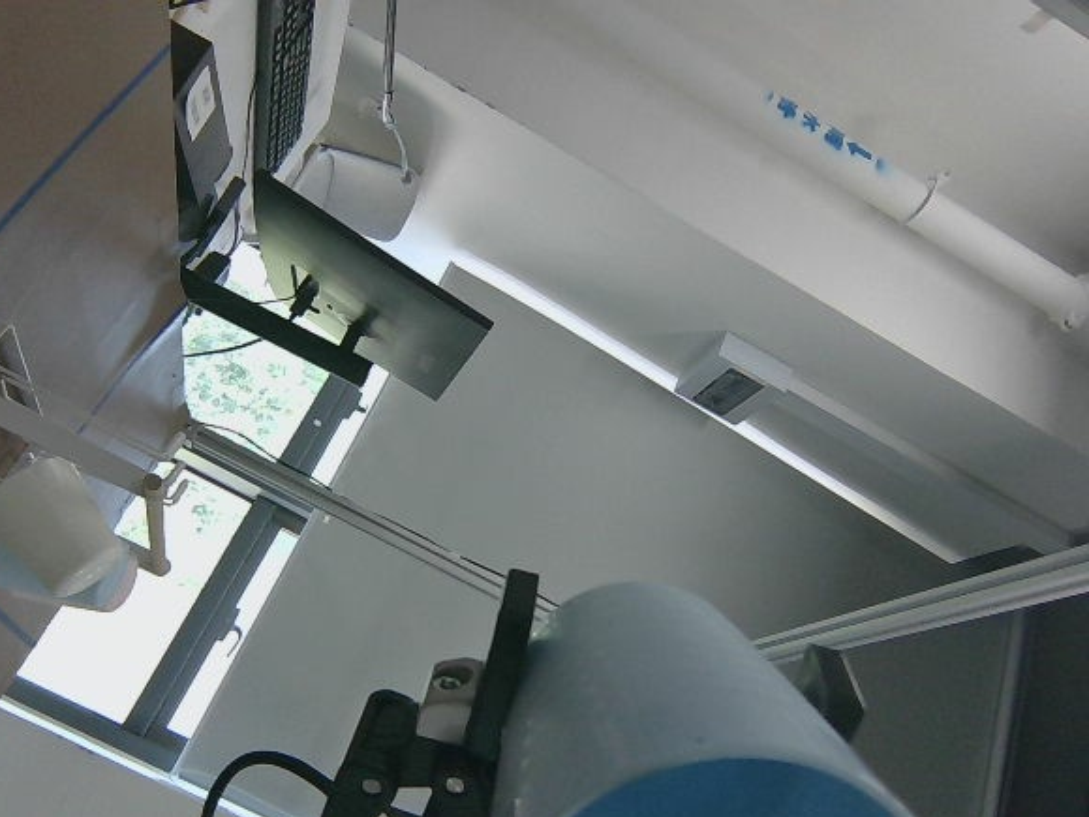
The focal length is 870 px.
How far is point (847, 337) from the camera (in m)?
2.436
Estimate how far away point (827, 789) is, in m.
0.214
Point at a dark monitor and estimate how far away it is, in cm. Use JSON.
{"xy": [378, 308], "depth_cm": 112.5}
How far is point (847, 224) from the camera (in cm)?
242.9
